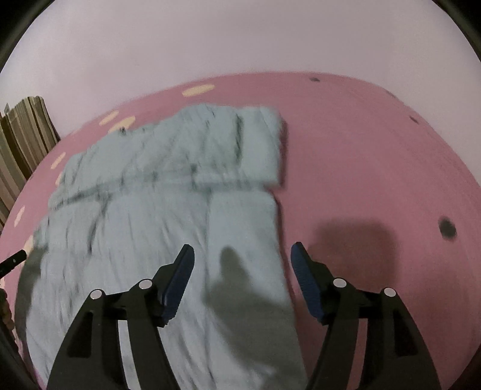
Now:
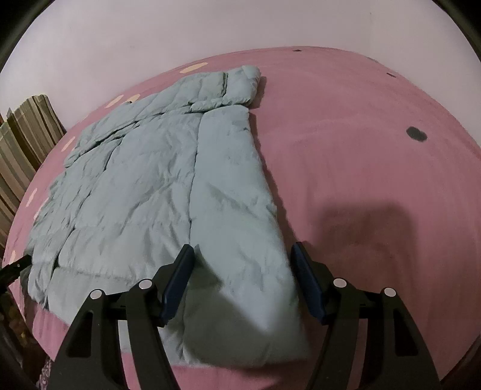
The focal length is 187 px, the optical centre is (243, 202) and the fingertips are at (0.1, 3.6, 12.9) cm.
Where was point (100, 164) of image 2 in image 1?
[84, 239]
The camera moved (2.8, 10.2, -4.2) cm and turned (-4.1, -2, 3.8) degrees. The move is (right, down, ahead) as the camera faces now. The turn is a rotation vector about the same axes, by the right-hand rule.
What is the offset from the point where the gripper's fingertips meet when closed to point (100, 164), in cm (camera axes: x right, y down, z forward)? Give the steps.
Same point in image 1: (84, 239)
Lens distortion: too large to triangulate
Estimated depth ≈ 20.9 cm
Right of the camera ≈ -20.8 cm
Down from the camera ≈ -5.6 cm
From the fingertips = (right, down, depth) - fingertips = (-20.8, -5.6, 20.9) - (0.1, 3.6, 12.9) = (-20.9, -9.2, 8.0) cm
Between the fingers? no
